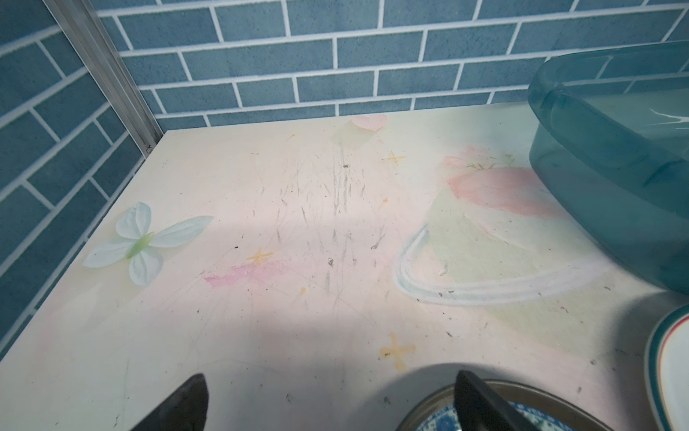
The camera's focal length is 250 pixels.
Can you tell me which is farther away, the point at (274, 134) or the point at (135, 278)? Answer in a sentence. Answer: Of the point at (274, 134) and the point at (135, 278), the one farther from the camera is the point at (274, 134).
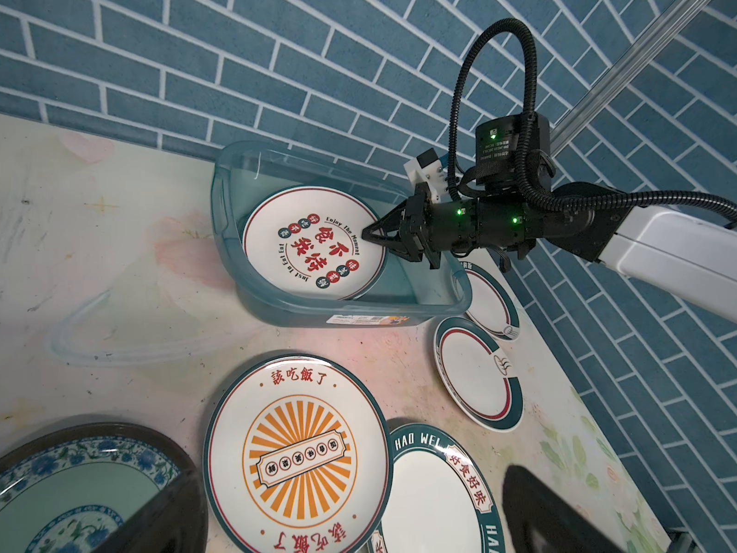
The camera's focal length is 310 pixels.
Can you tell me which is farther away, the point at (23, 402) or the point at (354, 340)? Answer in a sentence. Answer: Of the point at (23, 402) and the point at (354, 340), the one farther from the camera is the point at (354, 340).
